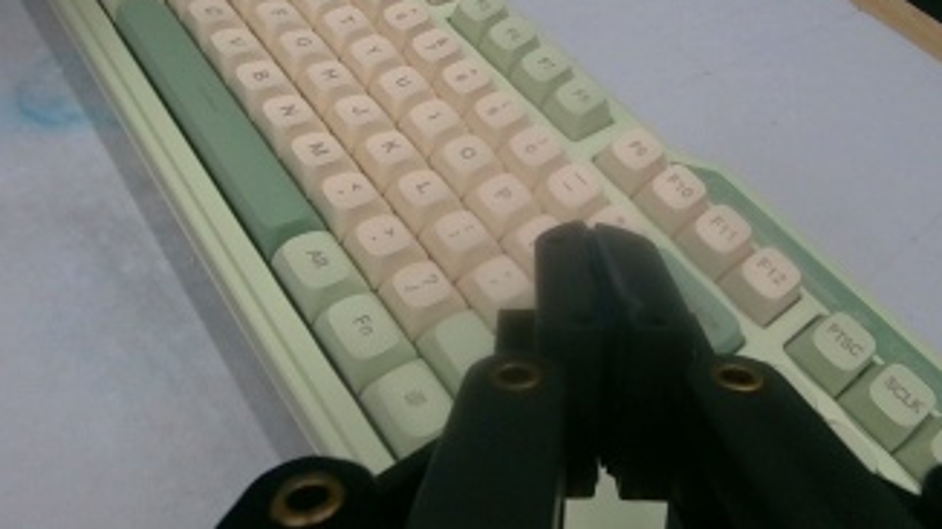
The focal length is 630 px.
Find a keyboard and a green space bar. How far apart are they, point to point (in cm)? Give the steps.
Keyboard: at (371, 128), depth ≈ 19.6 cm
Green space bar: at (273, 209), depth ≈ 17.1 cm
Difference in the image plane ≈ 3.4 cm
Depth difference = 19.6 - 17.1 = 2.5 cm
Straight-line distance = sqrt(difference in the image plane^2 + depth difference^2) = sqrt(3.4^2 + 2.5^2) = 4.2 cm
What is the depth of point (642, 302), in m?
0.083
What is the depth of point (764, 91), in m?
0.307
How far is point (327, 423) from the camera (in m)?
0.148
